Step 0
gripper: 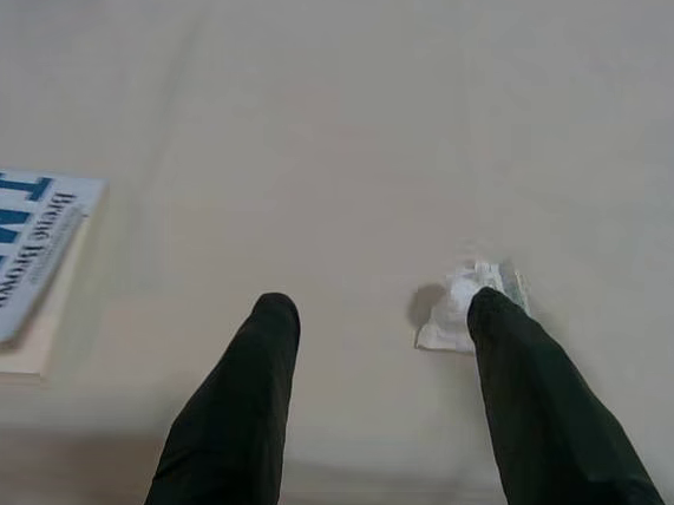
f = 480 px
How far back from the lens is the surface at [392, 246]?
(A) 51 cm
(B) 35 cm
(B) 35 cm
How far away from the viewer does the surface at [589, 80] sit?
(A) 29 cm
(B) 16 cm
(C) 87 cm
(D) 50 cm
(D) 50 cm
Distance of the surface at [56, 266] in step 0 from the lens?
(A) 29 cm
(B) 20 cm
(A) 29 cm
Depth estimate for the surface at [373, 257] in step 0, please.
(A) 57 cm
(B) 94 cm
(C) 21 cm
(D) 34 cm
(D) 34 cm
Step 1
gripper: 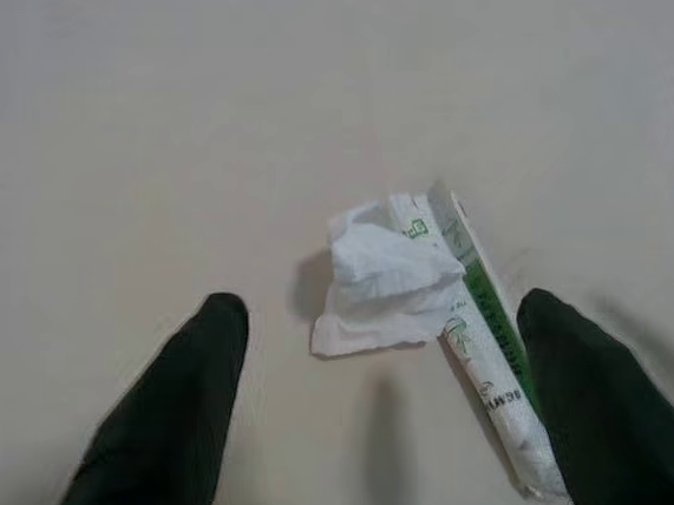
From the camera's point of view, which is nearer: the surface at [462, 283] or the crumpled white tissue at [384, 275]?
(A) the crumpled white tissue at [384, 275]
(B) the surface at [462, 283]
(A) the crumpled white tissue at [384, 275]
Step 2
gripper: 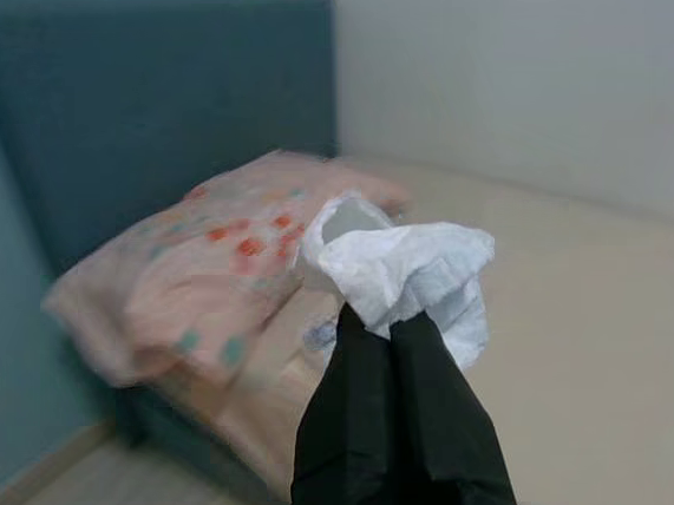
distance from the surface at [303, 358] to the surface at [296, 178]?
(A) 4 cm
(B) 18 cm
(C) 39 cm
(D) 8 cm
(C) 39 cm
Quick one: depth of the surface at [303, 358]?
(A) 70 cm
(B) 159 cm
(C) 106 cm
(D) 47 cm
(A) 70 cm
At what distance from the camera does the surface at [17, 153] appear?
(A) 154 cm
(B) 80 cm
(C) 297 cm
(B) 80 cm
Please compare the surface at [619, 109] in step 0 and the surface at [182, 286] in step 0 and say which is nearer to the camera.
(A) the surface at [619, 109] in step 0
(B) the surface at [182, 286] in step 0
(B) the surface at [182, 286] in step 0
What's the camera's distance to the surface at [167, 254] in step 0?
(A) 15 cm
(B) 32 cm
(B) 32 cm
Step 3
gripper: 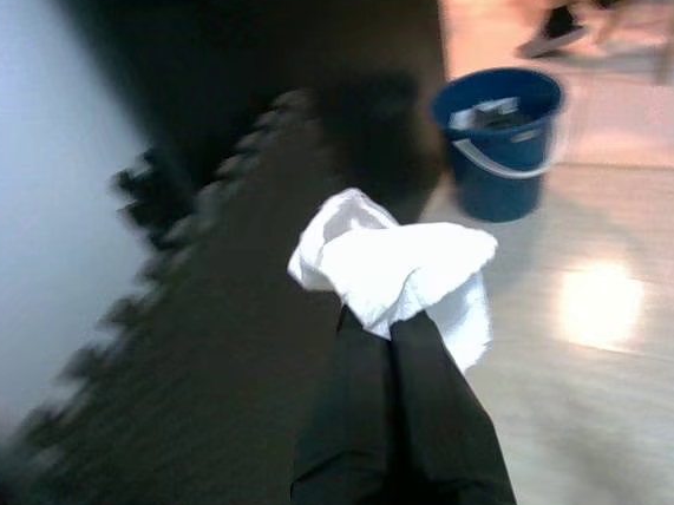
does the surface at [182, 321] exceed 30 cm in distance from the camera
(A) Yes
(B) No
(A) Yes
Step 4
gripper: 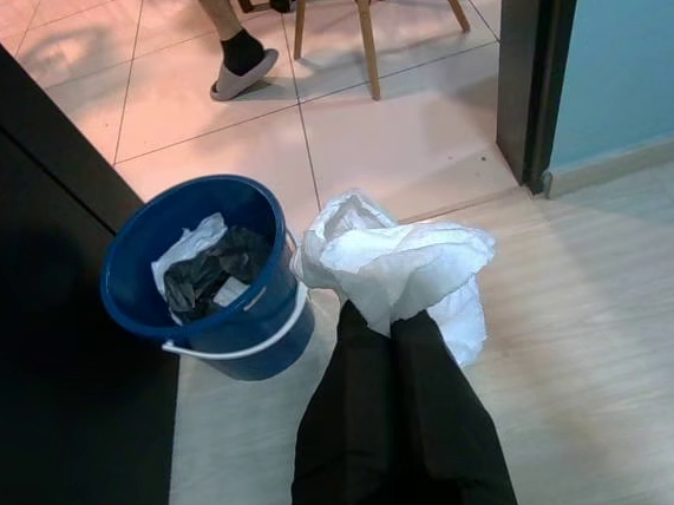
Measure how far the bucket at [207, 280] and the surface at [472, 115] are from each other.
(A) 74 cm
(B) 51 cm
(A) 74 cm
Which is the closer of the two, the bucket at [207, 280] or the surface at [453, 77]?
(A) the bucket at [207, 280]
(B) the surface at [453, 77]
(A) the bucket at [207, 280]
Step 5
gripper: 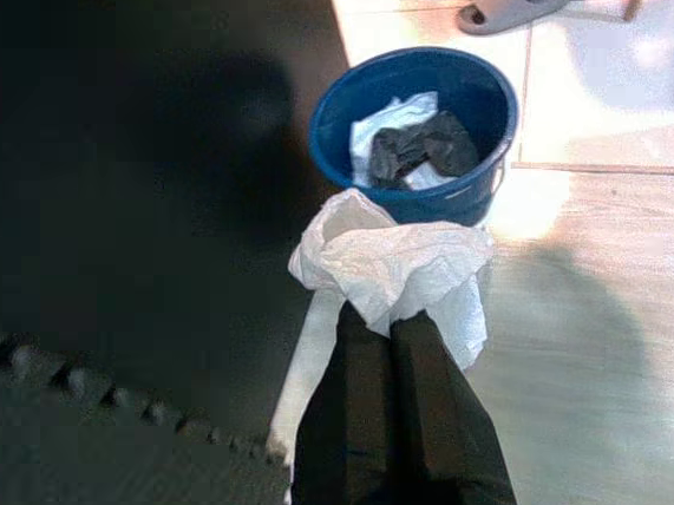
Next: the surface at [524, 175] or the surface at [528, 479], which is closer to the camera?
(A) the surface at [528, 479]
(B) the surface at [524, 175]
(A) the surface at [528, 479]
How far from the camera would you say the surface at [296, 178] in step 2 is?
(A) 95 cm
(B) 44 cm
(A) 95 cm
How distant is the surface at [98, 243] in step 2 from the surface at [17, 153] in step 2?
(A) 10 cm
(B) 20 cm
(B) 20 cm
